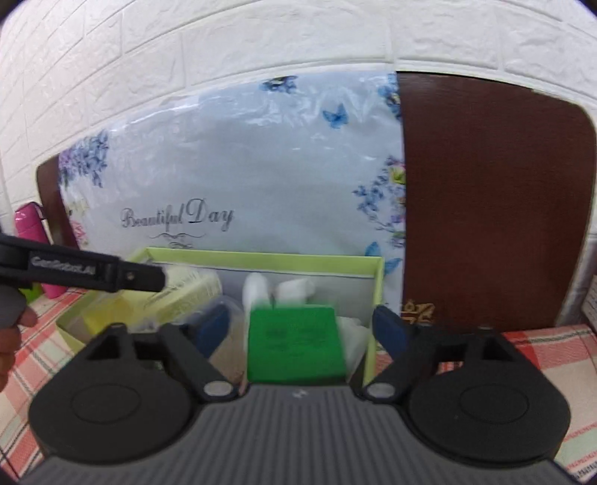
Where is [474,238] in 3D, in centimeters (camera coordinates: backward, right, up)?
(-20.6, 15.2, 0.3)

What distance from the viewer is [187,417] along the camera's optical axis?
0.04m

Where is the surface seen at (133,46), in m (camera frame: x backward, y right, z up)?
(-0.226, -0.198, 0.235)

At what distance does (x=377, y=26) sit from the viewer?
0.571 feet

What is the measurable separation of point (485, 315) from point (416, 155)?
7.04 inches

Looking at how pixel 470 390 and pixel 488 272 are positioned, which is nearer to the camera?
pixel 470 390

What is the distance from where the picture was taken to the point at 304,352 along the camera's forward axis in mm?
163

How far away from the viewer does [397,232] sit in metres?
0.22

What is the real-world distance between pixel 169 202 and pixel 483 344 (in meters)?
0.29

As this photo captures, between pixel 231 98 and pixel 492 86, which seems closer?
pixel 492 86

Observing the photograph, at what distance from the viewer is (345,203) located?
22.5 cm

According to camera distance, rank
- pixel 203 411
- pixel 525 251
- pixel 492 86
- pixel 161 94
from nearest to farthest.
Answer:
pixel 203 411, pixel 492 86, pixel 525 251, pixel 161 94

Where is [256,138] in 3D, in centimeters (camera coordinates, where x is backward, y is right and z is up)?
(-22.1, -3.6, 8.7)

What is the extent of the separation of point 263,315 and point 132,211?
22.2 cm

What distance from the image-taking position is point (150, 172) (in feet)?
0.87

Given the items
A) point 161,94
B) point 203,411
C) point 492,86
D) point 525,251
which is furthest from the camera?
point 161,94

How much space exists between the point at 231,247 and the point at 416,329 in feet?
0.71

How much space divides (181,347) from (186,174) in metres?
0.22

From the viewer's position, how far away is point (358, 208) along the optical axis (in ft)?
0.73

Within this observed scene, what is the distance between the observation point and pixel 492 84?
0.15 metres

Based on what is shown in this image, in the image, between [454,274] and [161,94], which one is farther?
[161,94]

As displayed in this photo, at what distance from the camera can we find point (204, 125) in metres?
0.23

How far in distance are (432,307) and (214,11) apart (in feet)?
1.20
